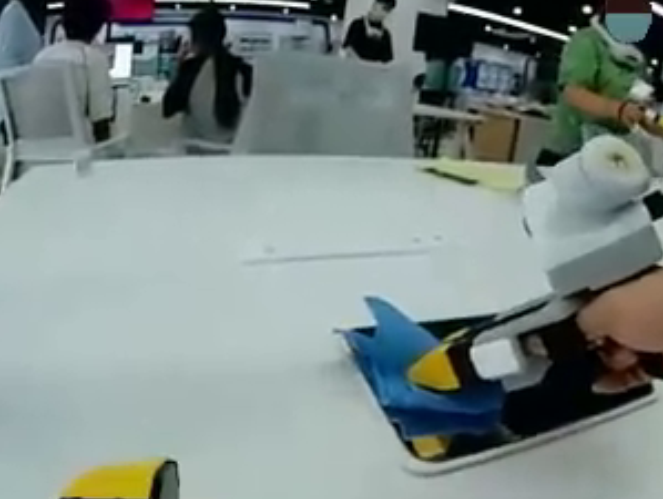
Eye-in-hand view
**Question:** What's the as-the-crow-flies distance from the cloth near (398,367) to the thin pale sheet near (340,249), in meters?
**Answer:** 0.272m.

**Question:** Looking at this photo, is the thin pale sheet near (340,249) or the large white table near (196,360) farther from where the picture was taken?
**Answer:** The thin pale sheet.

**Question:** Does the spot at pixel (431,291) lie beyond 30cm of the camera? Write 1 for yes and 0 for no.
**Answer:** 1

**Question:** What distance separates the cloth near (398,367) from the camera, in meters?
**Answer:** 0.325m.

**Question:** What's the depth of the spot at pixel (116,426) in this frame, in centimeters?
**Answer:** 27.5cm.

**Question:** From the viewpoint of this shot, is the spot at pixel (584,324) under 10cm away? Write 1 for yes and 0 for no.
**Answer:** 0

